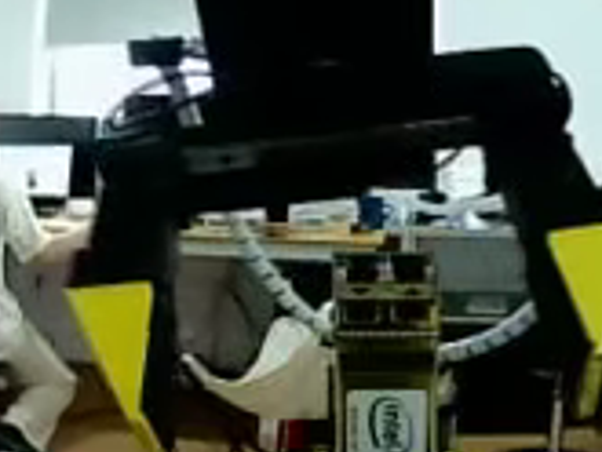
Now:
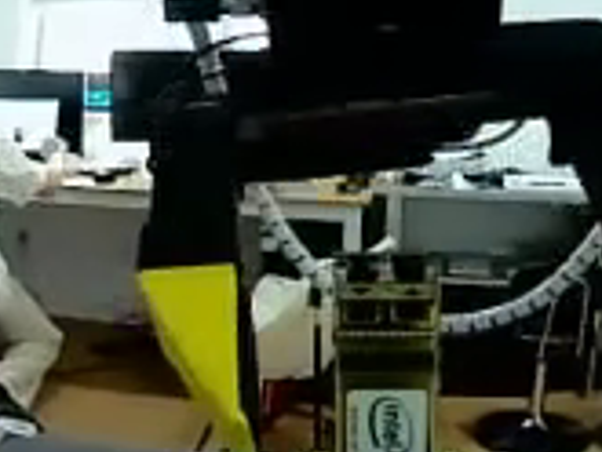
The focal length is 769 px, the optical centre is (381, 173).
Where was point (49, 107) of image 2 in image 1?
[62, 152]
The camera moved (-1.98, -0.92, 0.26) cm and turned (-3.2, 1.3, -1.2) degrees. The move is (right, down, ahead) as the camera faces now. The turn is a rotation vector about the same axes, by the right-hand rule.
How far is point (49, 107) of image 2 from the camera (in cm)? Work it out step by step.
Same point in image 1: (62, 152)
Lens distortion: too large to triangulate
Depth ~ 280.7 cm
